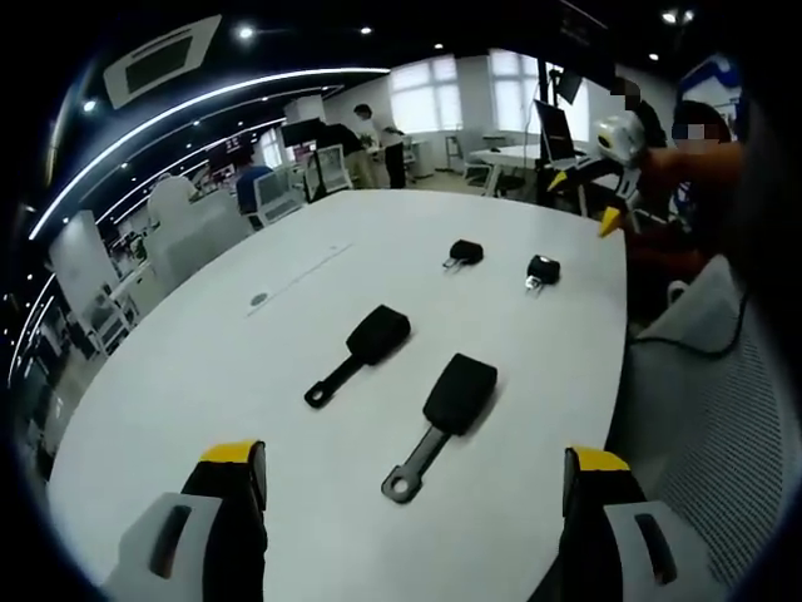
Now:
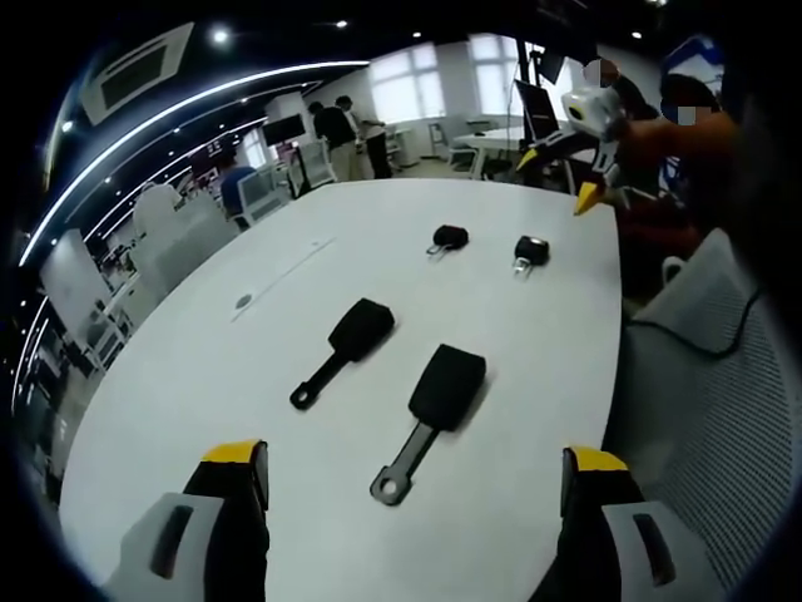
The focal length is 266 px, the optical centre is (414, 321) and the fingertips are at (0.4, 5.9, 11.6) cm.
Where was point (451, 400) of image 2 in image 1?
[463, 406]
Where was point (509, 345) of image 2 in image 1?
[519, 357]
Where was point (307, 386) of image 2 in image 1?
[323, 386]
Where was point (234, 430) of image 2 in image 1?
[242, 426]
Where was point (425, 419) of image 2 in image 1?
[437, 423]
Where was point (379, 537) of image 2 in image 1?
[386, 535]
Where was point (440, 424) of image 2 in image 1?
[451, 428]
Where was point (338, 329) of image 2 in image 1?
[356, 333]
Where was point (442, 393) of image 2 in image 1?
[455, 399]
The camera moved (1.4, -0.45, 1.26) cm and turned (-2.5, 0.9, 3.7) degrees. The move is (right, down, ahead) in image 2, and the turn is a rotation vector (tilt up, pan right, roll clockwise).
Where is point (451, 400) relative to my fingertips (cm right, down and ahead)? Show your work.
In image 1: (463, 406)
Lens distortion: too large to triangulate
Estimated depth ≈ 21.1 cm
Right of the camera ≈ 3.1 cm
Down from the camera ≈ 6.5 cm
Offset = (right, down, depth) - fingertips = (3.1, 6.5, 21.1) - (0.4, 5.9, 11.6) = (2.7, 0.6, 9.5) cm
Is that point where the fingertips would close? no
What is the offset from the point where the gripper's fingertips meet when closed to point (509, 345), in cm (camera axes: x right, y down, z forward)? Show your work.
In image 1: (519, 357)
Lens distortion: small
Without the rotation = (519, 357) rotated by (2.5, -0.9, -3.7) degrees = (515, 338)
Shift in y = 338 - 345 = -7 px, too small to triangulate
Estimated depth ≈ 27.0 cm
Right of the camera ≈ 10.1 cm
Down from the camera ≈ 2.6 cm
Offset = (right, down, depth) - fingertips = (10.1, 2.6, 27.0) - (0.4, 5.9, 11.6) = (9.7, -3.3, 15.4) cm
Is that point where the fingertips would close? no
